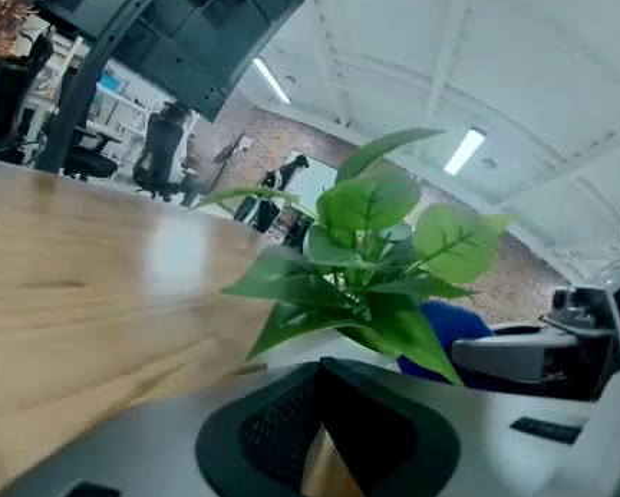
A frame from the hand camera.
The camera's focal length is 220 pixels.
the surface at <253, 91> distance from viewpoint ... 3.75 m
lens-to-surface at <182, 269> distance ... 0.26 m
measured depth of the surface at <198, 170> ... 3.78 m
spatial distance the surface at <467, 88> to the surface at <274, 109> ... 3.66 m
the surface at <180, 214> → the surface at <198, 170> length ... 4.08 m
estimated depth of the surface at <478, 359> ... 0.12 m
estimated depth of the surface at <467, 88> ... 1.74 m
